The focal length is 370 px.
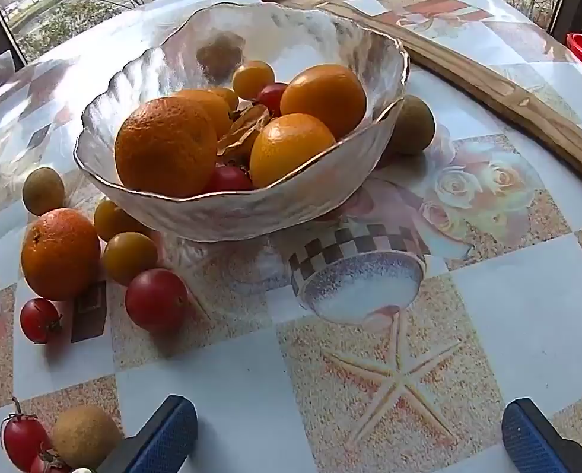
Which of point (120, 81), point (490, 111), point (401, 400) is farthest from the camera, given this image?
point (490, 111)

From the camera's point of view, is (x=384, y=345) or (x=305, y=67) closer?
(x=384, y=345)

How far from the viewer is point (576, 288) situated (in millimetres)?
112

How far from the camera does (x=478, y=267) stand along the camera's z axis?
0.12m

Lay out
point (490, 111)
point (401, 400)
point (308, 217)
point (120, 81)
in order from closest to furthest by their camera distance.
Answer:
point (401, 400), point (308, 217), point (120, 81), point (490, 111)

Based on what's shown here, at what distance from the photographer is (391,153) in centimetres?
15.9

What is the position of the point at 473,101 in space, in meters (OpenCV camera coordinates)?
(0.096, -0.079, 0.176)

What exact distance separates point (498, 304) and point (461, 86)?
0.420 feet

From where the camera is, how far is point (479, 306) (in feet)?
0.38

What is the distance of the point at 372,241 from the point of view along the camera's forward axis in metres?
0.14

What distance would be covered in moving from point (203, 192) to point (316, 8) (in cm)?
20.1

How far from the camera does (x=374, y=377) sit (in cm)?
10.8

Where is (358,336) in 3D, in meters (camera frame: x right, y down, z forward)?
(0.022, 0.033, 0.117)

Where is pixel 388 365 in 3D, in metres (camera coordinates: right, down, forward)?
(0.031, 0.041, 0.110)

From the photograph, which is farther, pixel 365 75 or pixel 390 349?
pixel 365 75

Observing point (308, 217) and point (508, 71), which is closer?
point (308, 217)

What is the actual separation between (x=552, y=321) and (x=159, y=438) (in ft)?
0.45

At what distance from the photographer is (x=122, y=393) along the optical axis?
11.7 cm

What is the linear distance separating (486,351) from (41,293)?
0.17 metres

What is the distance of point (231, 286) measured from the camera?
0.439 ft

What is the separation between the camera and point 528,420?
0.08m

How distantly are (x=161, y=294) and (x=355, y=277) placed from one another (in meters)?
0.07

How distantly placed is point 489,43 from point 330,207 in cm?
20.0
